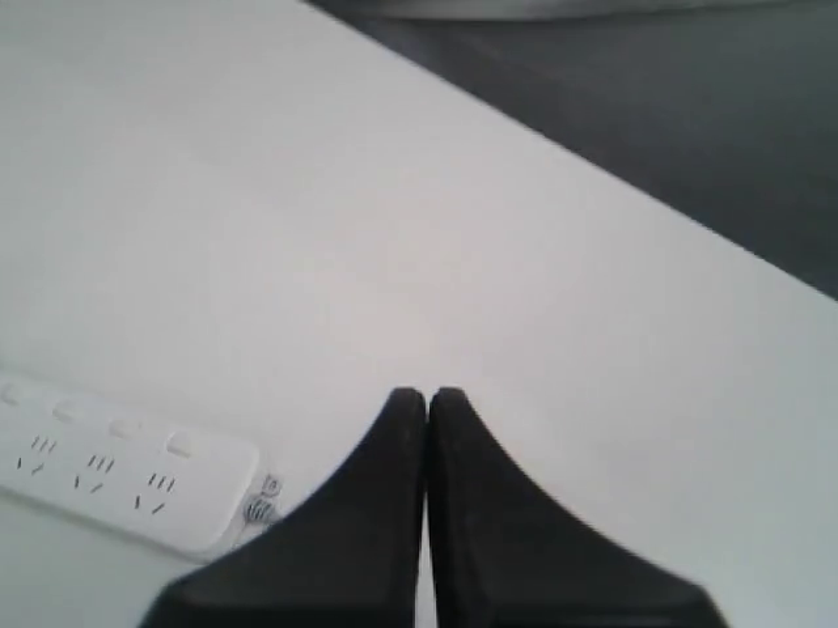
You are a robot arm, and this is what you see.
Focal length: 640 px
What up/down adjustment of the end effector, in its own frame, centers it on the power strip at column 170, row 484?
16.8 cm down
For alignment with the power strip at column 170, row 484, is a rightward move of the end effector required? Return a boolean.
False
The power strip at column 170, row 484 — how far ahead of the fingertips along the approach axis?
Approximately 21.8 cm
